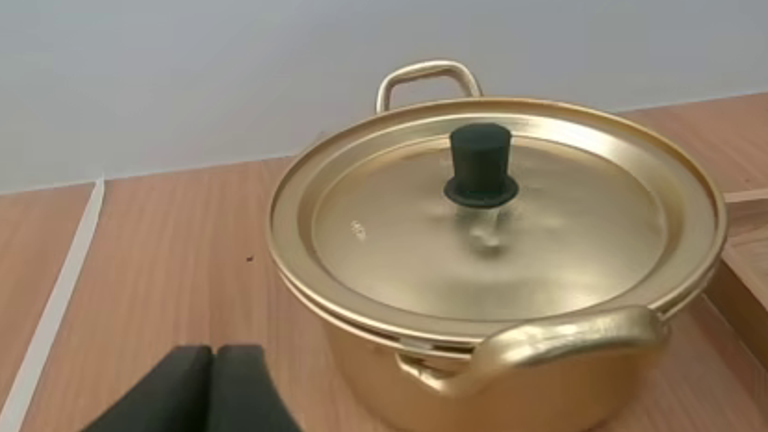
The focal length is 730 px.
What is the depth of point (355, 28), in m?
0.451
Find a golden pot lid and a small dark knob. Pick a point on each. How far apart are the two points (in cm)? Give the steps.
Golden pot lid: at (449, 221), depth ≈ 26.9 cm
Small dark knob: at (483, 184), depth ≈ 27.2 cm
Gap across the image ≈ 1.9 cm
Depth gap = 27.2 - 26.9 = 0.3 cm
Total distance = √(gap across the image² + depth gap²) = √(1.9² + 0.3²) = 1.9 cm
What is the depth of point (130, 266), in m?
0.410
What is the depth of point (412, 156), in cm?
32.8
